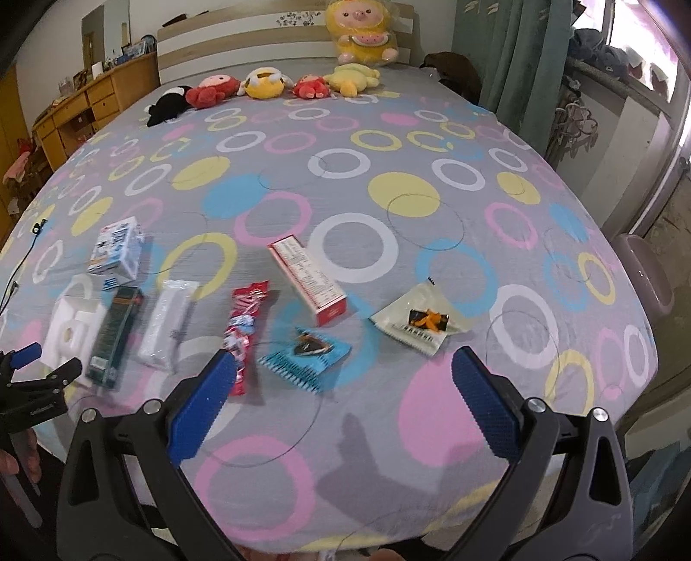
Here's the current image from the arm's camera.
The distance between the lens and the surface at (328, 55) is 126.4 centimetres.
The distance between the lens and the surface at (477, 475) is 15.7 centimetres.
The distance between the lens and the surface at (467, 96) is 109.8 centimetres.
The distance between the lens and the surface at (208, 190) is 36.2 centimetres.
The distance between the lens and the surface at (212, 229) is 31.1 centimetres.
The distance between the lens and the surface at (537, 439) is 4.9 centimetres.
